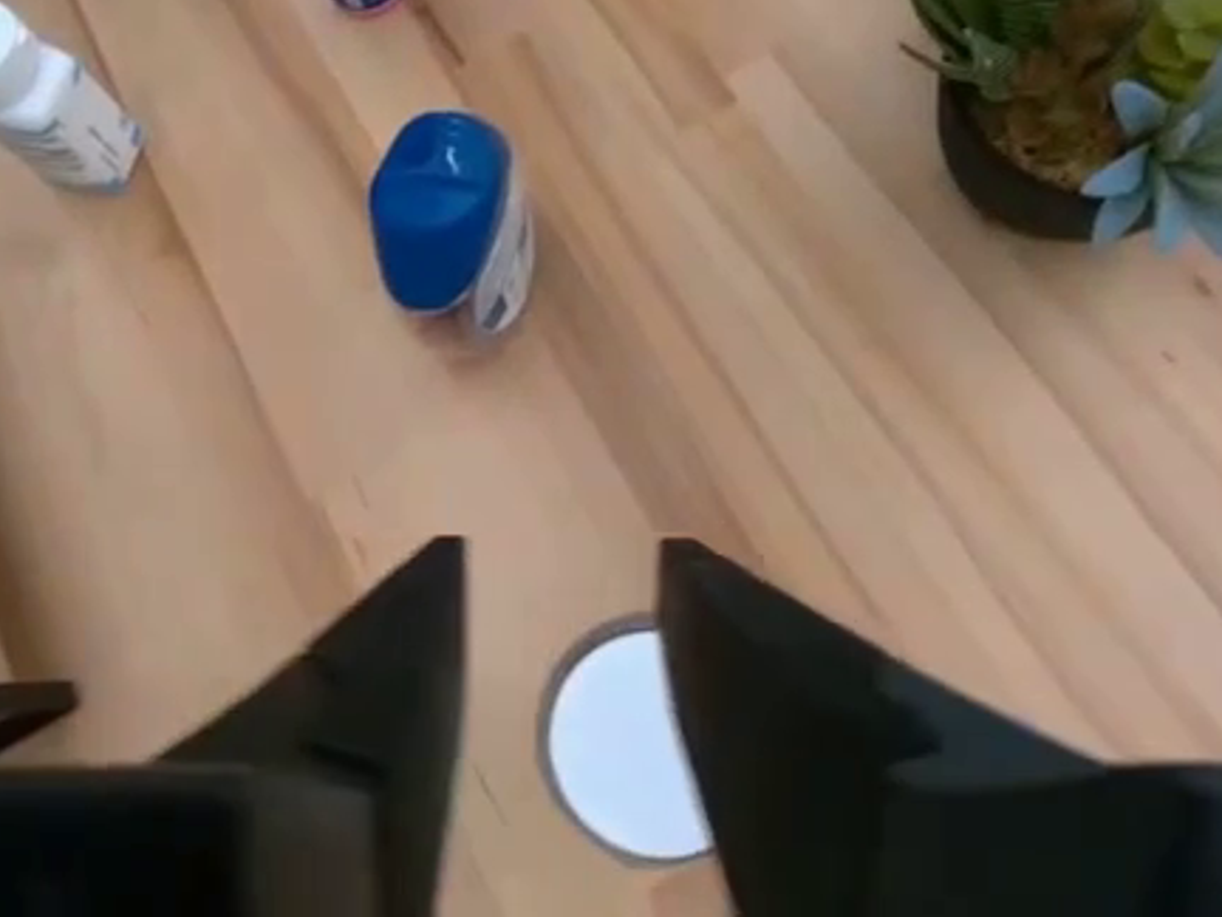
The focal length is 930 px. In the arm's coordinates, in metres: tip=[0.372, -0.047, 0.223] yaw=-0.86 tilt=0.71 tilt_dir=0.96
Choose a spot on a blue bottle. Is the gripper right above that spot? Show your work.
Blue bottle: at (445, 199)
Where the gripper would land: (632, 649)
Offset right in the picture ~ -0.051 m
Offset up in the picture ~ 0.137 m
Picture right, in the arm's axes = (cos(yaw), sin(yaw)) = (cos(-0.86), sin(-0.86)) = (0.652, -0.758)
Picture up, in the arm's axes = (-sin(yaw), cos(yaw)) = (0.758, 0.652)
Move = offset right * picture right + offset up * picture up = -0.051 * (0.652, -0.758) + 0.137 * (0.758, 0.652) = (0.071, 0.128) m
Target = tip + move = (0.372, -0.047) + (0.071, 0.128) = (0.443, 0.081) m
Distance to move = sqrt(0.071**2 + 0.128**2) = 0.146 m
Lined up (within 0.02 m)? 0.146 >= 0.02, so no
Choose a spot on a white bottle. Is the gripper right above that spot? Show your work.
White bottle: at (24, 91)
Where the gripper would land: (632, 649)
Offset right in the picture ~ -0.228 m
Offset up in the picture ~ 0.220 m
Picture right, in the arm's axes = (cos(yaw), sin(yaw)) = (cos(-0.86), sin(-0.86)) = (0.652, -0.758)
Picture up, in the arm's axes = (-sin(yaw), cos(yaw)) = (0.758, 0.652)
Move = offset right * picture right + offset up * picture up = -0.228 * (0.652, -0.758) + 0.220 * (0.758, 0.652) = (0.018, 0.316) m
Target = tip + move = (0.372, -0.047) + (0.018, 0.316) = (0.390, 0.269) m
Distance to move = sqrt(0.018**2 + 0.316**2) = 0.317 m
Lined up (within 0.02 m)? 0.317 >= 0.02, so no
